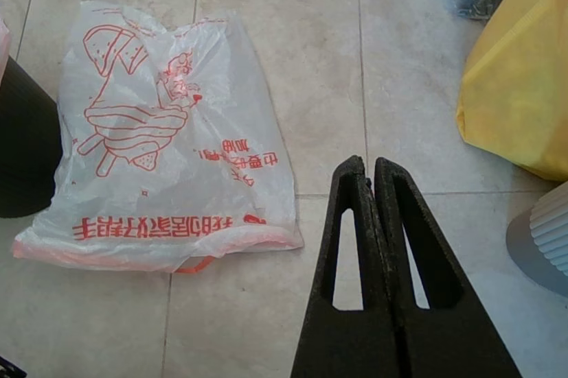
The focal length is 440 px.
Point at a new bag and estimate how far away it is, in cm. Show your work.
Pixel: (171, 146)
Edges: (155, 271), (178, 27)
Apparent size = sqrt((178 - 155)^2 + (271 - 27)^2) = 245 px
Real size ≈ 37.3 cm
Distance from the camera = focal length * real size / apparent size = 440 * 37.3 / 245 = 67.0 cm
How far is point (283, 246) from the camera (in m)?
0.652
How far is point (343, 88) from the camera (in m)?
0.767
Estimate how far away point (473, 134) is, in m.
0.705
